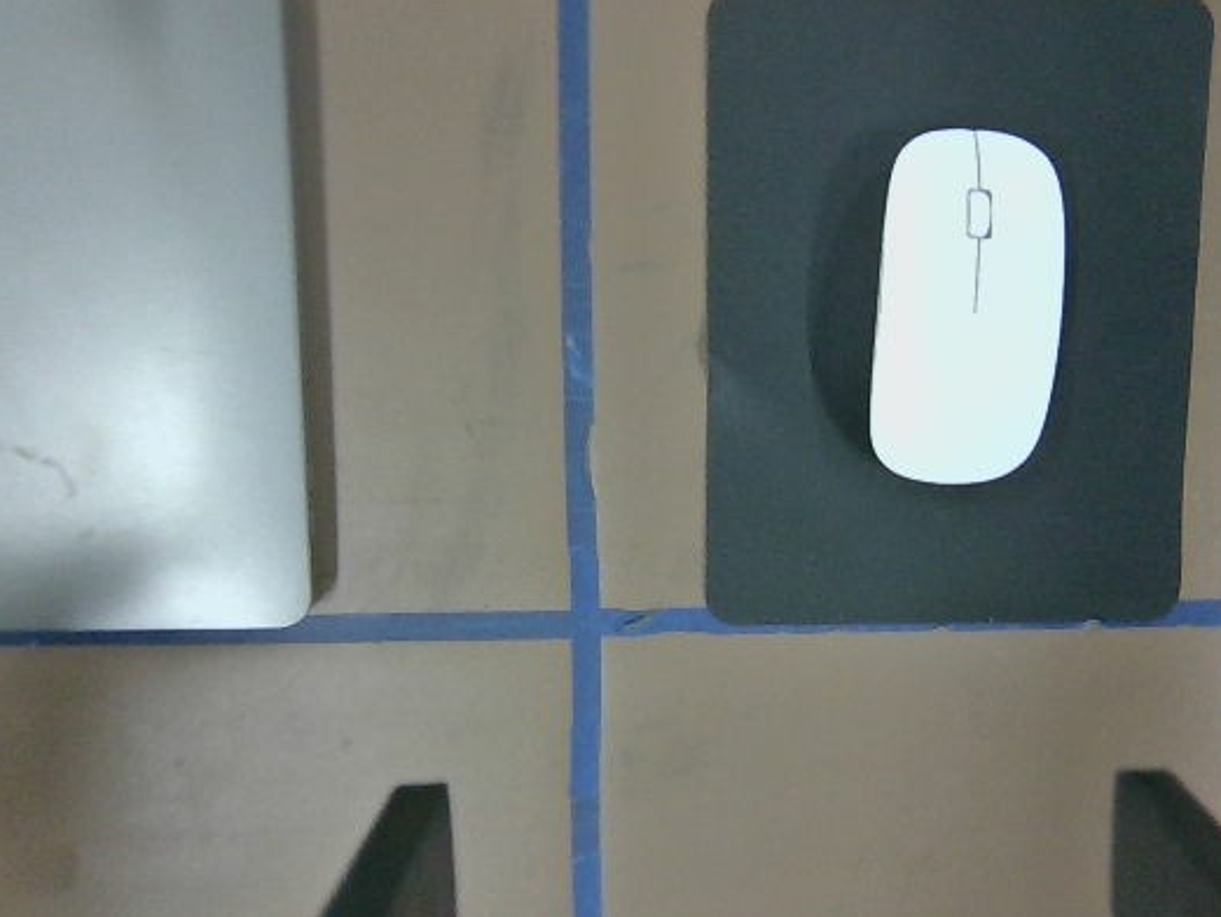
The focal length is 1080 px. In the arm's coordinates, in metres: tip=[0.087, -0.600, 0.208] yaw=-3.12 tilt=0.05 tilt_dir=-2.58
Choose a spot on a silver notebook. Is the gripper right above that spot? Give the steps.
Silver notebook: at (125, 436)
Where the gripper would land: (707, 539)
Offset right in the picture ≈ -0.185 m
Offset up in the picture ≈ 0.041 m
Picture right, in the arm's axes = (cos(yaw), sin(yaw)) = (cos(-3.12), sin(-3.12)) = (-1.000, -0.022)
Picture up, in the arm's axes = (-sin(yaw), cos(yaw)) = (0.022, -1.000)
Move = offset right · picture right + offset up · picture up = -0.185 · (-1.000, -0.022) + 0.041 · (0.022, -1.000) = (0.186, -0.037) m
Target = tip + move = (0.087, -0.600) + (0.186, -0.037) = (0.273, -0.637) m
Length of the move = √(0.186² + (-0.037)²) = 0.190 m
Lined up (within 0.02 m)? 0.190 ≥ 0.02, so no
